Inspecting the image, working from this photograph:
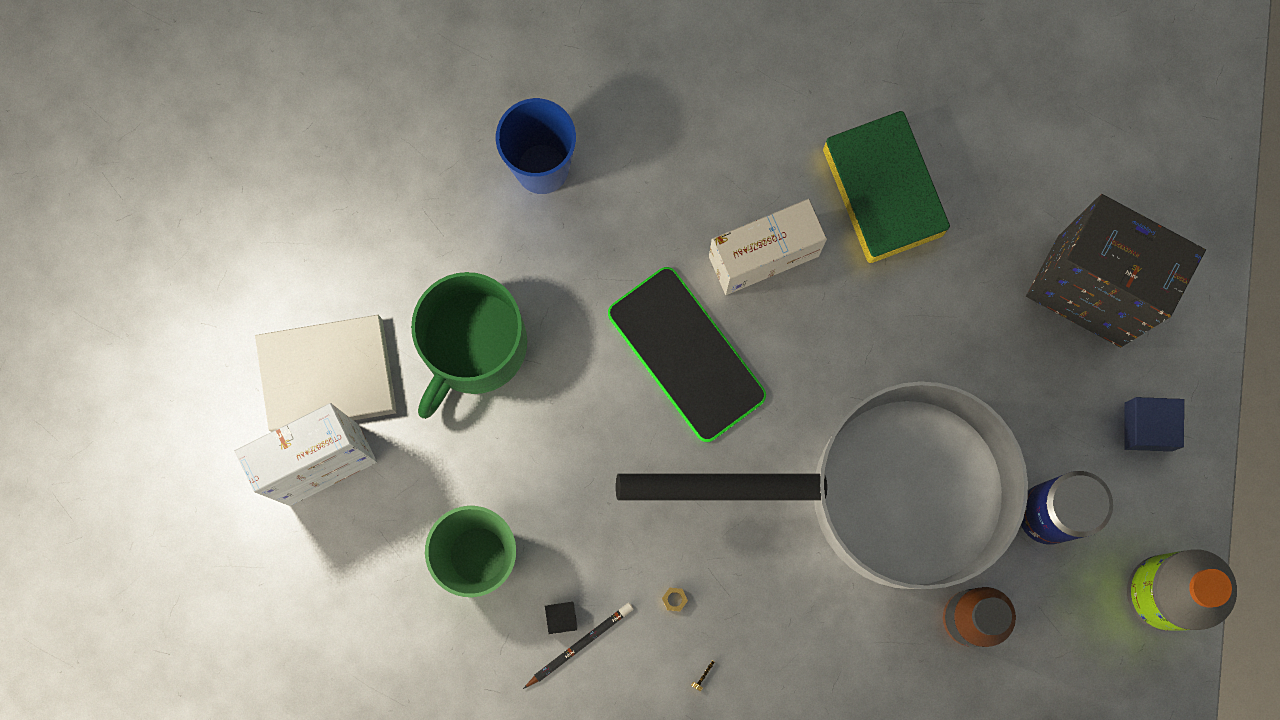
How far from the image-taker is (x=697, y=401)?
5.832 feet

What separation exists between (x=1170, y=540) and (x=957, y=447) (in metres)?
0.199

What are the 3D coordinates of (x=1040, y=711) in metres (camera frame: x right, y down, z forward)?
(0.341, 0.299, 1.750)

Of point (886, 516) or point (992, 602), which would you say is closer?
point (992, 602)

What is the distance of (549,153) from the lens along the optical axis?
1.812m

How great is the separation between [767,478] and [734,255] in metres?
0.191

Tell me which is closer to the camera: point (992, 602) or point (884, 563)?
point (992, 602)

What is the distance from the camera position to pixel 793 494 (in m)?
1.678

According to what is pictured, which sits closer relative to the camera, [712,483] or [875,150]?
[712,483]

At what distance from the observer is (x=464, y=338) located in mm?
1789

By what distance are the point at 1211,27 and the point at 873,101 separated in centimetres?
31.0

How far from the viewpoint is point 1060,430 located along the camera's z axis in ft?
5.848

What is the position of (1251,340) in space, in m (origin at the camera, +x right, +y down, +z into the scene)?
(0.813, -0.026, 2.733)

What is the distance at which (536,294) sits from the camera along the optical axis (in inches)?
70.81

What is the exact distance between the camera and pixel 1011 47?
1829 millimetres

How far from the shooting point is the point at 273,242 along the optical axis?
1.805m

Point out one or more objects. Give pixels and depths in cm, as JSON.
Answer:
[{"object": "bottle", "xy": [1182, 590], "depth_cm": 163.8}, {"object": "cube", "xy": [561, 618], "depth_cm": 173.6}]

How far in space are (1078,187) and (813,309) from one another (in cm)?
25.9
